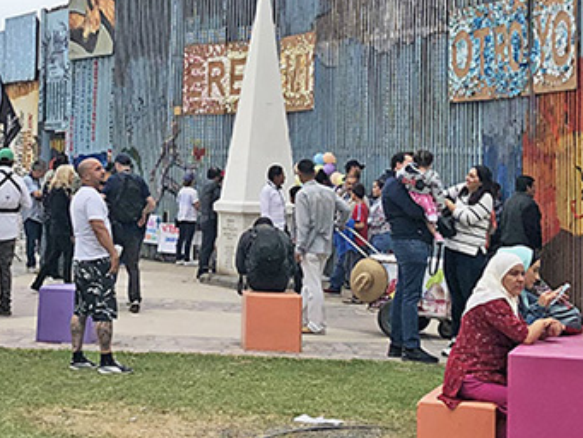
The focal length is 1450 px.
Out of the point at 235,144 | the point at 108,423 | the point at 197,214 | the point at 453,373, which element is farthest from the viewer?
the point at 197,214

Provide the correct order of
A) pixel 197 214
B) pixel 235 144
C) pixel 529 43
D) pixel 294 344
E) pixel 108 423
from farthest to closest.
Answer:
1. pixel 197 214
2. pixel 235 144
3. pixel 529 43
4. pixel 294 344
5. pixel 108 423

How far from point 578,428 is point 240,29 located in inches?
737

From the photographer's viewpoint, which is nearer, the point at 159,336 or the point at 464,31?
the point at 159,336

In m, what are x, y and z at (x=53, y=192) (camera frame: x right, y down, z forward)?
(-2.53, -0.28, 15.34)

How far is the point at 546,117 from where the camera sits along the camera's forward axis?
16.8m

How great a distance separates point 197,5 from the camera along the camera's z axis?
26379mm

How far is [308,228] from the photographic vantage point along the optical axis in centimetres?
1406

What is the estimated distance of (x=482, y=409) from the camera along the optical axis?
7441 mm

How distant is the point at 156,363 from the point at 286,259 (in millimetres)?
2325

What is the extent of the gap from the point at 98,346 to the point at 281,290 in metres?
1.98

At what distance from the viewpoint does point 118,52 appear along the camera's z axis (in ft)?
94.6

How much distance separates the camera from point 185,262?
25.0 meters

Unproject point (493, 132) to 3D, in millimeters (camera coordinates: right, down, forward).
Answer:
(2484, -1079, 18321)

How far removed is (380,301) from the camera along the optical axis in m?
16.4

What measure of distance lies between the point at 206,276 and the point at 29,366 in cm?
993

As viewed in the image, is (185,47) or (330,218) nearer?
(330,218)

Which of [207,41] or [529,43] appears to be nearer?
[529,43]

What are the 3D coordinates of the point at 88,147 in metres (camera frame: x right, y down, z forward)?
(-4.25, -1.48, 30.13)

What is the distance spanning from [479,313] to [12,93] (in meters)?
27.8

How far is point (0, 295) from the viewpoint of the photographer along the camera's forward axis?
51.7 feet

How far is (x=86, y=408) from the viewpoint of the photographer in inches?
382

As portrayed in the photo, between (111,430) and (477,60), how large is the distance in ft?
35.7
